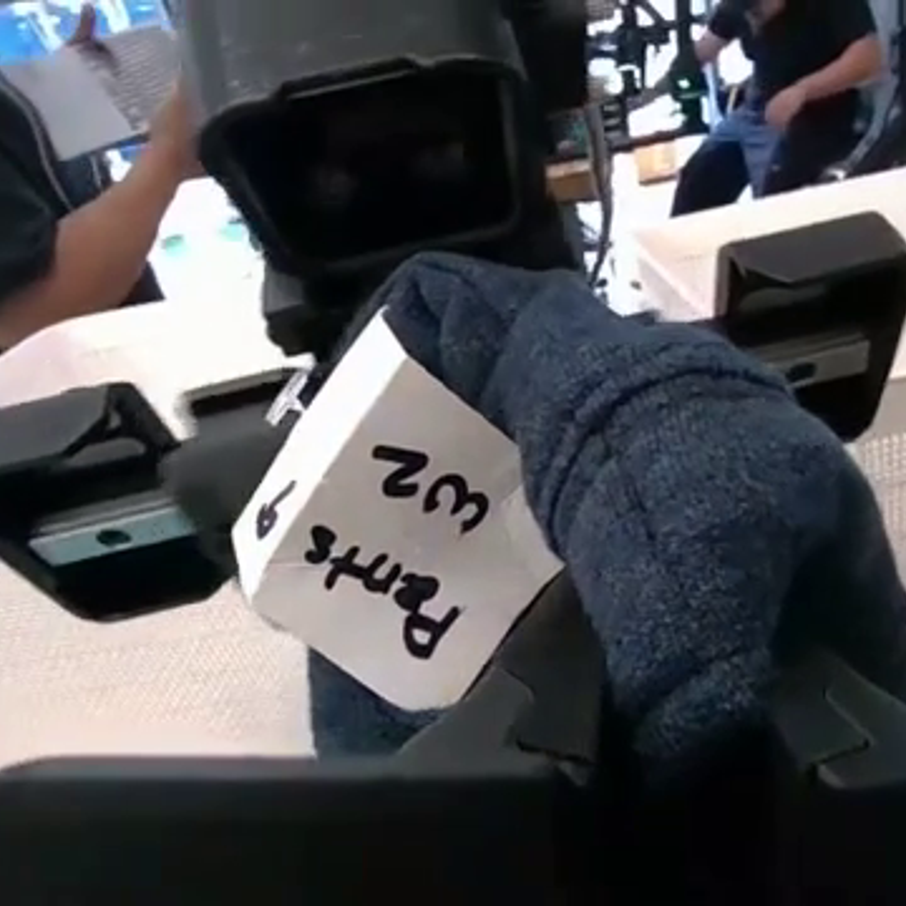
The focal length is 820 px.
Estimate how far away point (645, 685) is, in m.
0.07
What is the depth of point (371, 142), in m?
0.13
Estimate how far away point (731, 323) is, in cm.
16.1
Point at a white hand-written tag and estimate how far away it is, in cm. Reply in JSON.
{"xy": [398, 564], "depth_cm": 12.0}
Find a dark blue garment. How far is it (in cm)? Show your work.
Location: (700, 499)
Opposite edges: (570, 570), (820, 425)
Span in the image = √((820 − 570)² + (570 − 425)²) = 289 px
Actual span ≈ 3.0 cm
Distance from the camera = focal length × actual span ÷ span in the image = 820 × 3.0 ÷ 289 = 8.5 cm
